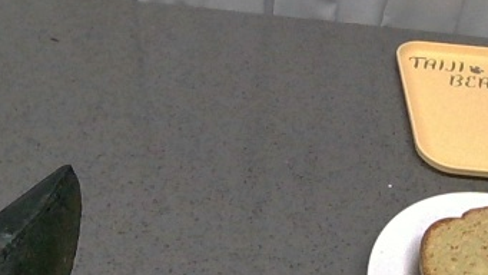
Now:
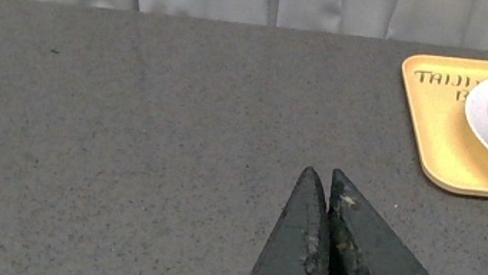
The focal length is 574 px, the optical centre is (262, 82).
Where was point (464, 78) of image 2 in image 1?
[458, 63]
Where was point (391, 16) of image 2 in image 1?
[386, 3]
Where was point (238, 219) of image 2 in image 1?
[235, 199]
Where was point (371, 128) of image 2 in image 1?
[366, 111]
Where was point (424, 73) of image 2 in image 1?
[418, 59]
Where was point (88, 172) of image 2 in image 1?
[88, 155]
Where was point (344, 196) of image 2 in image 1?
on the gripper
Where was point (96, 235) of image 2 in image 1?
[97, 214]
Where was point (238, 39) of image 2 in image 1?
[235, 27]
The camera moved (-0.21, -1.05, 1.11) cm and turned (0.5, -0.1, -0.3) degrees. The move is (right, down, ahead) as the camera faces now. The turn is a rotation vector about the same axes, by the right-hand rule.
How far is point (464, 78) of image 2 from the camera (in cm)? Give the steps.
In image 1: (458, 63)
Lens distortion: small
Without the rotation = (458, 63) rotated by (-0.5, 0.1, 0.3) degrees = (459, 69)
Parallax in y = 69 - 78 = -9 px, too small to triangulate
Depth ~ 66.5 cm
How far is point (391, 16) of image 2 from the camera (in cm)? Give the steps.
In image 1: (386, 3)
Lens distortion: small
Without the rotation = (386, 3) rotated by (-0.5, 0.1, 0.3) degrees = (387, 9)
Parallax in y = 9 - 16 = -7 px, too small to triangulate
Depth ~ 71.1 cm
